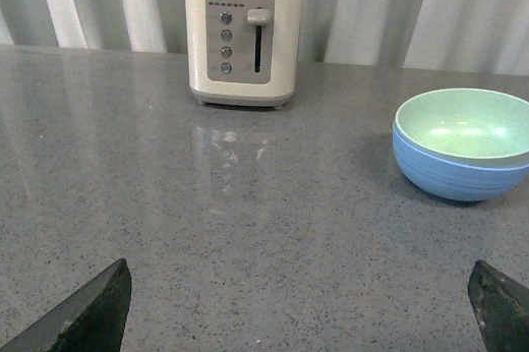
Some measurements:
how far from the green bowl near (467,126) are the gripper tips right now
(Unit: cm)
42.9
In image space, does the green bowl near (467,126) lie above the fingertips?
yes
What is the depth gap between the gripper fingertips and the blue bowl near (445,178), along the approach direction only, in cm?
25.0
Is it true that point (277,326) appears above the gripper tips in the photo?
no
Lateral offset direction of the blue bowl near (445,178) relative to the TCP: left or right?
right
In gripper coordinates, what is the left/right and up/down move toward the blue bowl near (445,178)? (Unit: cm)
16.4 right; 10.8 down
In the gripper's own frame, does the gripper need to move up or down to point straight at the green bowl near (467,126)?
down
